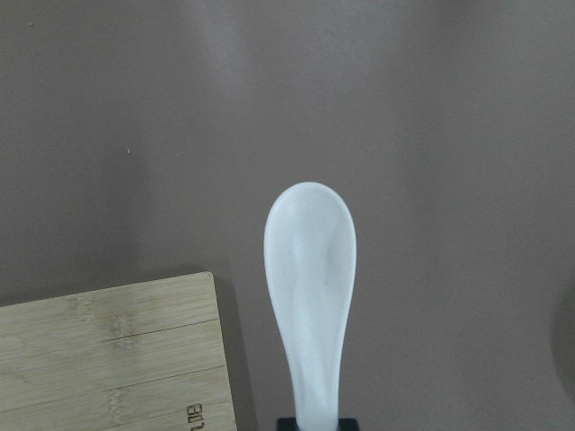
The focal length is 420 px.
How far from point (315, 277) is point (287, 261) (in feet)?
0.05

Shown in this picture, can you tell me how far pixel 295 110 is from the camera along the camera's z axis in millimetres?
340

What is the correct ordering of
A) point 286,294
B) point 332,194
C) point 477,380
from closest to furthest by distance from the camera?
1. point 286,294
2. point 332,194
3. point 477,380

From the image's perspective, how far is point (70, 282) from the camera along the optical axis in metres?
0.29

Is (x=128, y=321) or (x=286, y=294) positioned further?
(x=128, y=321)

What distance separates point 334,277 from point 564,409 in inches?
10.41

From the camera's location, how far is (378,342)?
311 millimetres

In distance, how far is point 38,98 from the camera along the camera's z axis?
311 mm

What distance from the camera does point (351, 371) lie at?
0.30m

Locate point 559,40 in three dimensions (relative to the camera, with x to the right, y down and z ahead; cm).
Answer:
(26.0, -17.0, 39.7)

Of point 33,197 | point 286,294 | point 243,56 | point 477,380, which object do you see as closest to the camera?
point 286,294

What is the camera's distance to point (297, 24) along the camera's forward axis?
357 millimetres

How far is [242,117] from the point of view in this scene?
33.2 centimetres

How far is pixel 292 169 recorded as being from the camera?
1.080ft

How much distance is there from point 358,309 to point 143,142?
0.21 meters

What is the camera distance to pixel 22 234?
28.9 centimetres

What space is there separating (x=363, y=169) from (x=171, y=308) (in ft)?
0.59

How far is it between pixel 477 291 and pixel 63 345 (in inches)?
11.87

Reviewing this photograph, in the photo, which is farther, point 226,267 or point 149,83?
point 149,83

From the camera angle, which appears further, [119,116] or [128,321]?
[119,116]

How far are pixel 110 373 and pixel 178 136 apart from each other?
0.17 m

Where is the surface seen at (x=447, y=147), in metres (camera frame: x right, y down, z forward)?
(0.135, -0.060, 0.354)

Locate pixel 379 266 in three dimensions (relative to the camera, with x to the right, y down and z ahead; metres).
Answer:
(0.071, 0.037, 0.323)
